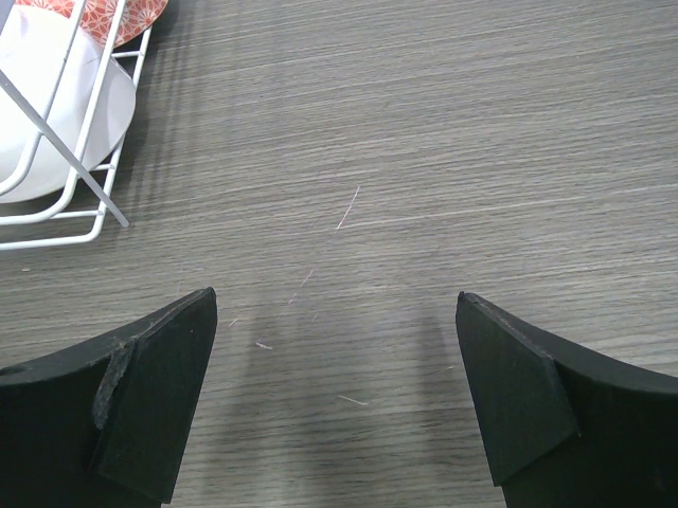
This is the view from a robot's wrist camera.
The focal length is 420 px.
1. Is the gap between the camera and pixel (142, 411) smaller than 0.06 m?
nope
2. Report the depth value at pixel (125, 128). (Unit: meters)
about 0.219 m
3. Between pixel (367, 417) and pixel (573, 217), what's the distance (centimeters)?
about 13.4 cm
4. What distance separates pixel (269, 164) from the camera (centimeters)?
about 23.0 cm
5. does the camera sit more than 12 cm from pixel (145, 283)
yep
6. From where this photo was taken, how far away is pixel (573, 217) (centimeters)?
about 19.7 cm
